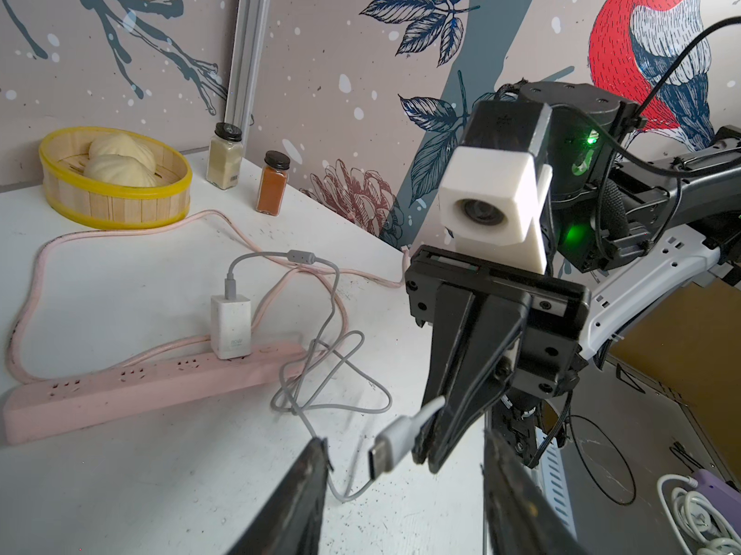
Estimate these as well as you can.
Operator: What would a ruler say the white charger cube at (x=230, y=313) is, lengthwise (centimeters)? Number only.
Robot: 5.8
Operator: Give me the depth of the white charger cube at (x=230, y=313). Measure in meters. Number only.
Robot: 0.321
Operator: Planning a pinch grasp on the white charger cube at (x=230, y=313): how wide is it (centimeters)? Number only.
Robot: 4.0
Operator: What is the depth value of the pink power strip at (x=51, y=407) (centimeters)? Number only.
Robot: 23.7
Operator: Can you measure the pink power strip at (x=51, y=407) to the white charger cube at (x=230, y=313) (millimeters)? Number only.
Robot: 136
